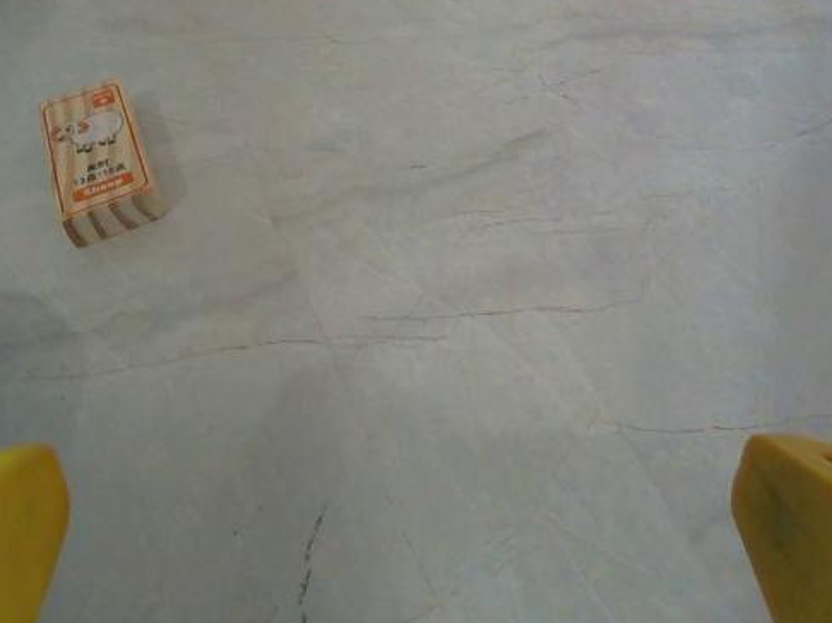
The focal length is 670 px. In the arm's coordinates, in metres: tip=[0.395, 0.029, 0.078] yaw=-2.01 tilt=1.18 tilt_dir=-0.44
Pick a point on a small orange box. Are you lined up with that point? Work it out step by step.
Small orange box: pixel (101, 166)
Where the gripper would land if it went straight down: (404, 595)
Offset right in the picture: about -0.094 m
Offset up in the picture: about 0.119 m
Picture right, in the arm's axes = (cos(yaw), sin(yaw)) = (cos(-2.01), sin(-2.01)) = (-0.425, -0.905)
Picture up, in the arm's axes = (-sin(yaw), cos(yaw)) = (0.905, -0.425)
Move = offset right * picture right + offset up * picture up = -0.094 * (-0.425, -0.905) + 0.119 * (0.905, -0.425) = (0.148, 0.034) m
Target = tip + move = (0.395, 0.029) + (0.148, 0.034) = (0.543, 0.063) m
Length of the move = sqrt(0.148^2 + 0.034^2) = 0.152 m
Lined up (within 0.02 m)? 0.152 >= 0.02, so no
